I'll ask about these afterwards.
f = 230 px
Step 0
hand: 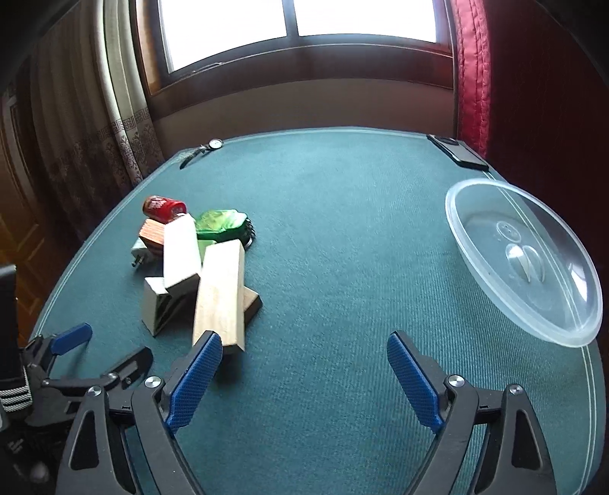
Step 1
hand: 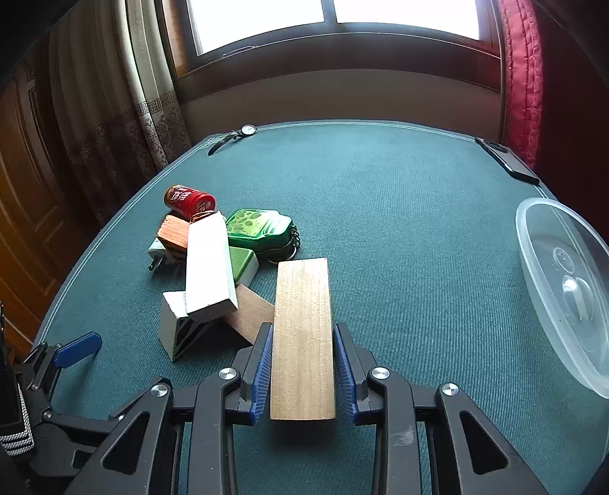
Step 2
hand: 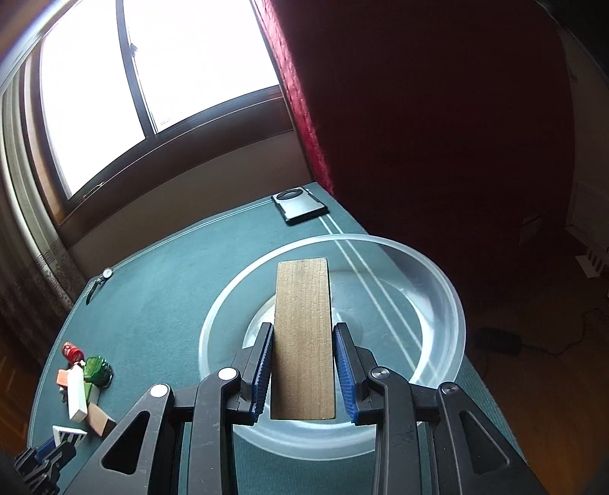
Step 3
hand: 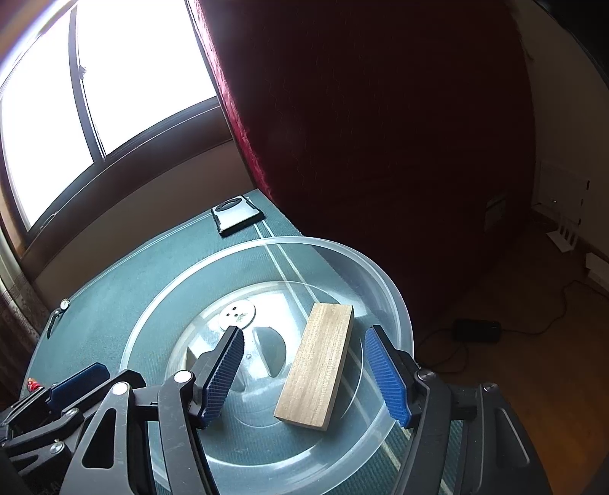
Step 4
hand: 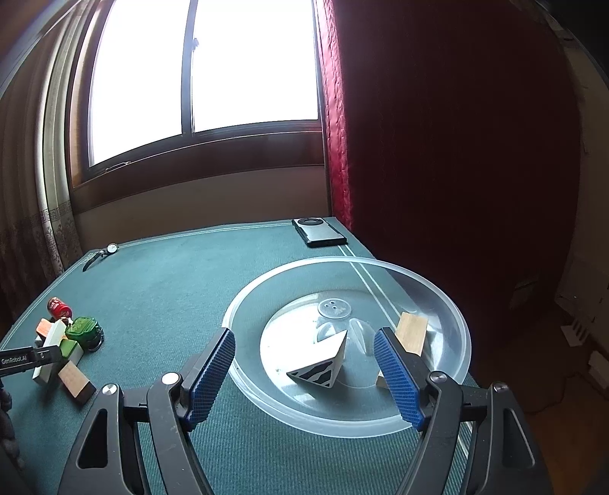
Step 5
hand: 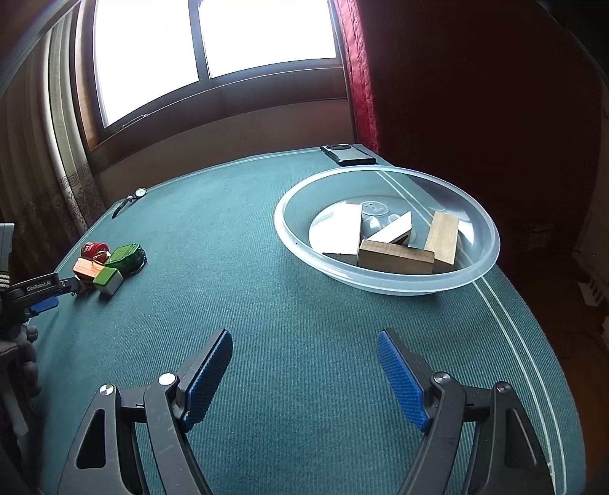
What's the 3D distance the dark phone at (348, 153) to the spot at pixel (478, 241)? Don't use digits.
Thirty-four centimetres
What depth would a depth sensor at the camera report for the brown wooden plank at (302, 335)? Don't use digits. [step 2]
Eleven centimetres
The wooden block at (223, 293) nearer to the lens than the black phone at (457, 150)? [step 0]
Yes
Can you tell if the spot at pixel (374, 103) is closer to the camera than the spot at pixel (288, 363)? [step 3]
No
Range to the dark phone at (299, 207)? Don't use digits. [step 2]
Forty-two centimetres
